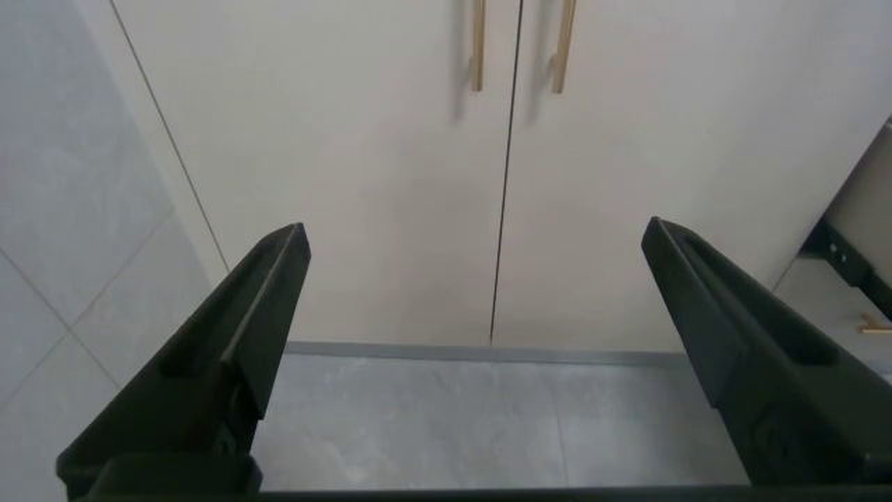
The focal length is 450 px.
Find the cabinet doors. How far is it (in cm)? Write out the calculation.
Pixel: (629, 209)
Edge pixels: (510, 176), (846, 176)
Span in the image = 846 − 510 = 336 px
Real span ≈ 39.4 cm
Depth = focal length × real span / span in the image = 450 × 39.4 / 336 = 52.8 cm
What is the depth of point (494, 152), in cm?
52.9
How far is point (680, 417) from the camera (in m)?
0.792
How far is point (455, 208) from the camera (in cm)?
58.5
